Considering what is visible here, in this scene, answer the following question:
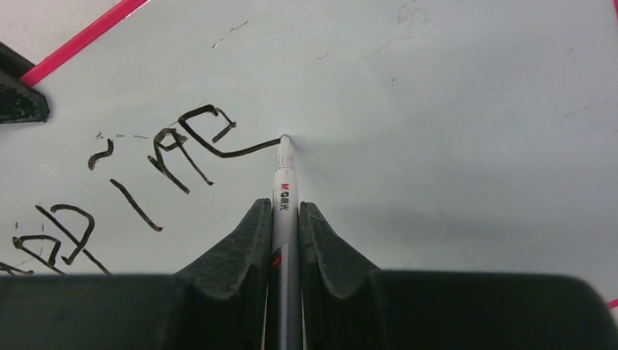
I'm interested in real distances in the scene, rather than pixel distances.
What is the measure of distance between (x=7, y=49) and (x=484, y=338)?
0.672 ft

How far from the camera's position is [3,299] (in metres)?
0.030

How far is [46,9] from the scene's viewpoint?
1.207 ft

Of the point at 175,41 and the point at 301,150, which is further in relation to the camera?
the point at 301,150

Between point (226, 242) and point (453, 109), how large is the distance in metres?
0.131

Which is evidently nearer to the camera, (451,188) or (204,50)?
(204,50)

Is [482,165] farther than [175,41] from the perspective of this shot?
Yes

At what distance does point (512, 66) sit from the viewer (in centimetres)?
17.4

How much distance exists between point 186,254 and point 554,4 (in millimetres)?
213

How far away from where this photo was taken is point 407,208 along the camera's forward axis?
206mm

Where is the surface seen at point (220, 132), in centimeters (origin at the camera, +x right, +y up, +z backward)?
(-4.2, 2.0, -17.9)

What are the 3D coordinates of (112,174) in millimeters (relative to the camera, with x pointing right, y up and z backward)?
(-98, 0, -186)

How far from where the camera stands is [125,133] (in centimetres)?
17.6

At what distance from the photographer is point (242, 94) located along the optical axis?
0.171 metres

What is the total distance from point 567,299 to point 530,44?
0.171m

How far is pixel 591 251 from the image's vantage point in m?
0.231

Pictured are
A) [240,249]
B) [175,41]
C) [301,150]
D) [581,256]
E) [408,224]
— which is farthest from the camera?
[581,256]

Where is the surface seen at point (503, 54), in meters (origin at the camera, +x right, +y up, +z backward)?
(0.086, 0.054, -0.171)

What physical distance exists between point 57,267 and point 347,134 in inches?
6.97

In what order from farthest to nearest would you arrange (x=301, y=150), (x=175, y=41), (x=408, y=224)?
(x=408, y=224) → (x=301, y=150) → (x=175, y=41)

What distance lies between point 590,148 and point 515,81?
59 mm

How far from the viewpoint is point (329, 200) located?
0.200 metres

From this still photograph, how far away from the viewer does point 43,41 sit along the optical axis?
369mm
